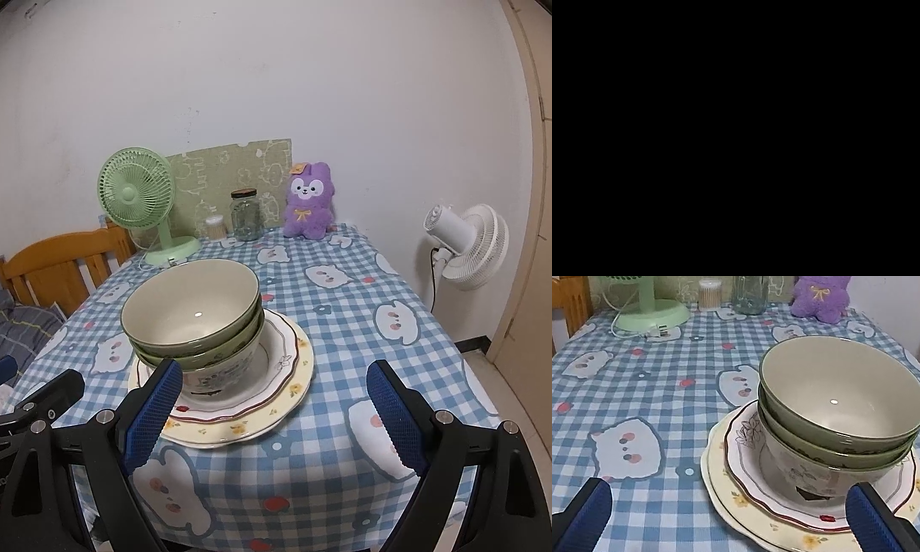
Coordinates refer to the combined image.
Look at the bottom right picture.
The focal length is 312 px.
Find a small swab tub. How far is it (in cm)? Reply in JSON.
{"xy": [709, 293], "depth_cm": 69.5}
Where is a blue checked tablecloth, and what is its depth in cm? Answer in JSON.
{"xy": [642, 426], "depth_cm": 36.7}
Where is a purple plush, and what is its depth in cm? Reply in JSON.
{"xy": [822, 279], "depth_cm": 65.4}
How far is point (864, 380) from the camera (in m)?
0.249
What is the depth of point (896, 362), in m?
0.232
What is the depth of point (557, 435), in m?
0.343
